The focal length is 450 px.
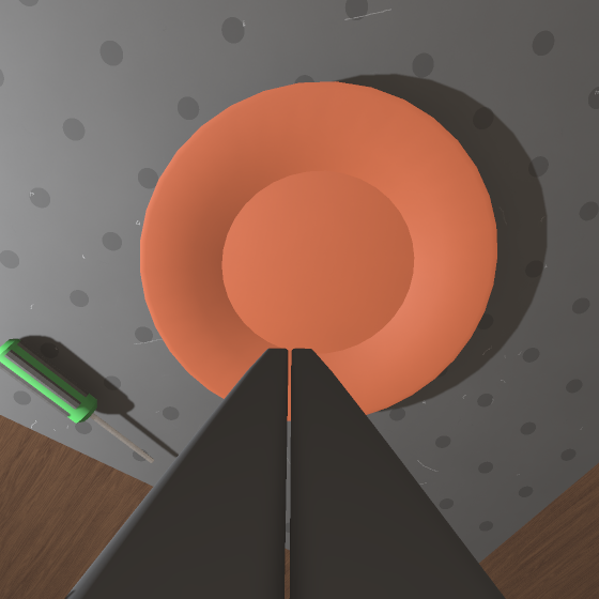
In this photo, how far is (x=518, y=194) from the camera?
0.25 metres

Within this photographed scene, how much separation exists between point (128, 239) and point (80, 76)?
0.08m

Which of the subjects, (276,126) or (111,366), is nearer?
(276,126)

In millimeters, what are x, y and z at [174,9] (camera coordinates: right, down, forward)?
(-58, -136, 211)

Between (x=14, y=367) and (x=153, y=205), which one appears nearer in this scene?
(x=153, y=205)

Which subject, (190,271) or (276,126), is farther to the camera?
(190,271)

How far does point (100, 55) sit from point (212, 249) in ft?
0.35

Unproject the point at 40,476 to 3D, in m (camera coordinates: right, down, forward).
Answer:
(-0.818, 0.558, 1.424)

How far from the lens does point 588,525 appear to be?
159.7cm

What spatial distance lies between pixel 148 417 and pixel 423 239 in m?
0.21

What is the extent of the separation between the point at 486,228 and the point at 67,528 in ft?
5.72

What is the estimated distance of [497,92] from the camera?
0.755 feet

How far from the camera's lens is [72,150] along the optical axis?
23.4cm

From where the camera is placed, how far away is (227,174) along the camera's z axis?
23.1cm

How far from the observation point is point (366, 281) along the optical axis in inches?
10.37

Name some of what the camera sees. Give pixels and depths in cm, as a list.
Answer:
- plate (320,242): 25.3 cm
- screwdriver (54,386): 26.8 cm

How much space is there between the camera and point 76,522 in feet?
4.94

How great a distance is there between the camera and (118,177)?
0.24 metres
